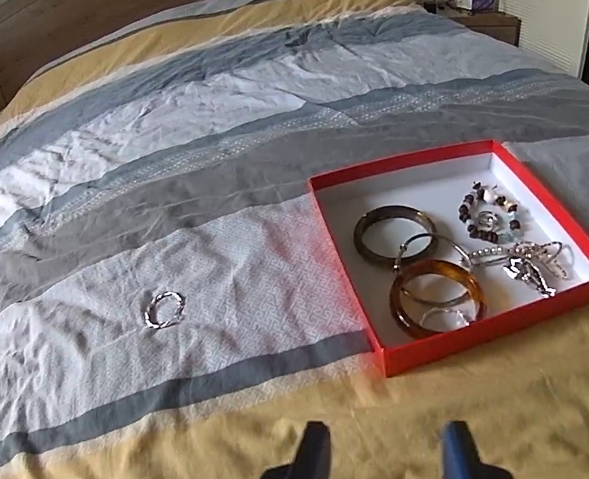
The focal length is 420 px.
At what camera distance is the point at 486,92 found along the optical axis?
619mm

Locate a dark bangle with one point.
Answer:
[393, 232]

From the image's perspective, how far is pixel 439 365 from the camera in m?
0.273

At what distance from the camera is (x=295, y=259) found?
1.242ft

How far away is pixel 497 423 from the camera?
0.226m

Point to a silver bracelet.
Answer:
[165,311]

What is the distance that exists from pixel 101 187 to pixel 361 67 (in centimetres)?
50.9

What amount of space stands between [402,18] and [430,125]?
0.790 meters

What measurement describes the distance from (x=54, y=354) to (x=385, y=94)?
57.7 cm

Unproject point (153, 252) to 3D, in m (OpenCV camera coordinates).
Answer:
(-0.147, 0.009, 0.423)

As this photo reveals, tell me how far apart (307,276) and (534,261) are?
19.9cm

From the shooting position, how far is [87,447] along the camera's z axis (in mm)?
275

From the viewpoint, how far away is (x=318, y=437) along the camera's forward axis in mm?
100

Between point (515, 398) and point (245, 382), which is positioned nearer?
point (515, 398)

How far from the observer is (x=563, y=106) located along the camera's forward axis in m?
0.550

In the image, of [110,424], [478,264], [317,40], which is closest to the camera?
[110,424]

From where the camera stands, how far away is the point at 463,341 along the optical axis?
26.6cm

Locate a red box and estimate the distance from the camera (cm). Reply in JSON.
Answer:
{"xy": [503, 328], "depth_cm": 27.0}

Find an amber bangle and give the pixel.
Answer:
(438, 300)

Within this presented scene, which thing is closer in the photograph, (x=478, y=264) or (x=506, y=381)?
(x=506, y=381)

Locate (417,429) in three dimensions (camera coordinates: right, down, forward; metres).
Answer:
(0.075, 0.118, 0.237)

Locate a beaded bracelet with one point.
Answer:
(493, 215)

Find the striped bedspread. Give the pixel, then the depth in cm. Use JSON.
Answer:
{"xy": [119, 191], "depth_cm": 56.2}
